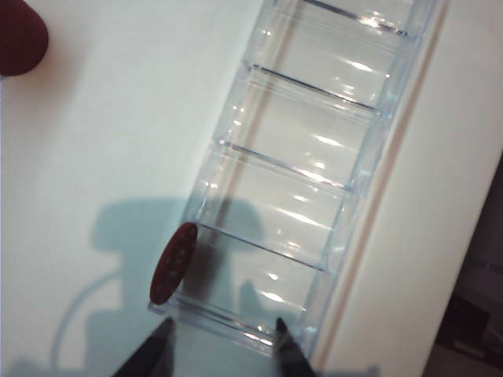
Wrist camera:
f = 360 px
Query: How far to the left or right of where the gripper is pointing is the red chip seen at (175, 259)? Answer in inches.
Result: Looks like 1.1 inches left.
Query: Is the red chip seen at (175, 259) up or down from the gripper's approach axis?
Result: It's down.
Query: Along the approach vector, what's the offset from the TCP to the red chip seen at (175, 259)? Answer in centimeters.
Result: 5.8 centimeters more.
